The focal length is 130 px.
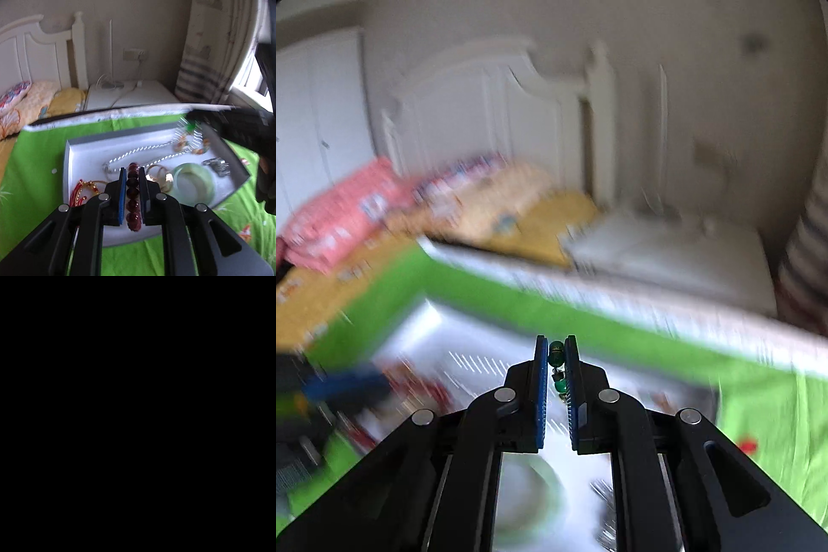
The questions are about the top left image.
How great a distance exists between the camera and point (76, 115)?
30.0cm

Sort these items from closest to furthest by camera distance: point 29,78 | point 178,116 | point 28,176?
point 28,176, point 178,116, point 29,78

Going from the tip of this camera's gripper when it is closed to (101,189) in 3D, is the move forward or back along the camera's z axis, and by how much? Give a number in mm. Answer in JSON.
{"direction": "forward", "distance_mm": 39}

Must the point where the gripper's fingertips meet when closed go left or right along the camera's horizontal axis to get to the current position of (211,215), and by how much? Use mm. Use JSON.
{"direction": "right", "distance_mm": 47}

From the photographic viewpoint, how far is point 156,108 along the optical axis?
1.130 ft

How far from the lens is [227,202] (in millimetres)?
159

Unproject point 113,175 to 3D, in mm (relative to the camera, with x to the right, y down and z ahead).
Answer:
(-37, 56, 189)

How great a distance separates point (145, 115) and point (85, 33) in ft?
2.52

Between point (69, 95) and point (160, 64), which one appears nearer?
point (69, 95)

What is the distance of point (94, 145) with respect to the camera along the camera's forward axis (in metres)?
0.22

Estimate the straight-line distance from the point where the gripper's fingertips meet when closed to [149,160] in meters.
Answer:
0.09

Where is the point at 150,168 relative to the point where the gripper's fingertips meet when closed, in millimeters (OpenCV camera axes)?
(25, 8, 59)

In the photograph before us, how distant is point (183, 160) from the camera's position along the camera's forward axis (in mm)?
220

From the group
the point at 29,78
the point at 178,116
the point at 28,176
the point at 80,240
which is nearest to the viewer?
the point at 80,240

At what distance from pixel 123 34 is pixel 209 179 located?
36.23 inches

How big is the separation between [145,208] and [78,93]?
0.83m

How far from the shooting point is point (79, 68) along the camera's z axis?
2.365 feet

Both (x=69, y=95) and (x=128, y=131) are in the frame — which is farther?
(x=69, y=95)

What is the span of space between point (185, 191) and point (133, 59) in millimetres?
905

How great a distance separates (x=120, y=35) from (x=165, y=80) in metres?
0.50

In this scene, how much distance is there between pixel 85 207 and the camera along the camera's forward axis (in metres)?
0.06

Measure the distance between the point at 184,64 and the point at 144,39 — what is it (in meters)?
0.34

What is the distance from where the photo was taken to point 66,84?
0.77 m

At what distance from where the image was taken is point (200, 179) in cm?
18.8

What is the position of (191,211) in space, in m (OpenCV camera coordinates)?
(0.033, 0.045, 0.067)

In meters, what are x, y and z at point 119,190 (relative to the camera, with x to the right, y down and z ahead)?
(-0.013, 0.037, 0.087)

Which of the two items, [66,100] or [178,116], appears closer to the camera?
[178,116]
